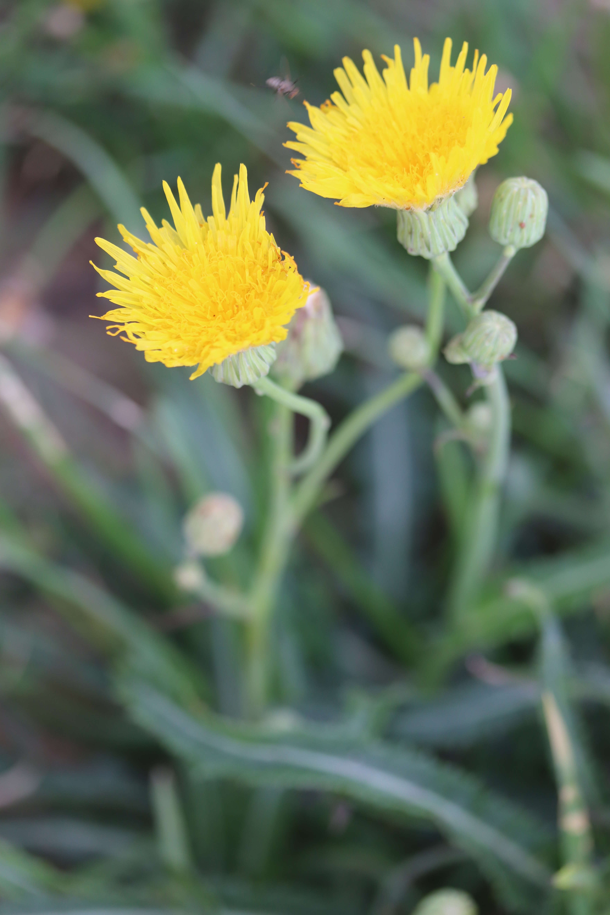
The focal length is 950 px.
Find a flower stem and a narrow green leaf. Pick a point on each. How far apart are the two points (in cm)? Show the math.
Flower stem: pixel (271, 561), depth ≈ 19.3 cm
Narrow green leaf: pixel (354, 779), depth ≈ 18.2 cm
Gap across the image ≈ 4.4 cm
Depth gap = 19.3 − 18.2 = 1.1 cm
Total distance = √(gap across the image² + depth gap²) = √(4.4² + 1.1²) = 4.5 cm
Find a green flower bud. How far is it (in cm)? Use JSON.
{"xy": [309, 342], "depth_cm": 16.7}
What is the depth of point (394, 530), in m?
0.27
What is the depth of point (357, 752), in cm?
18.7
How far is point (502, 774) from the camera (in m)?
0.23
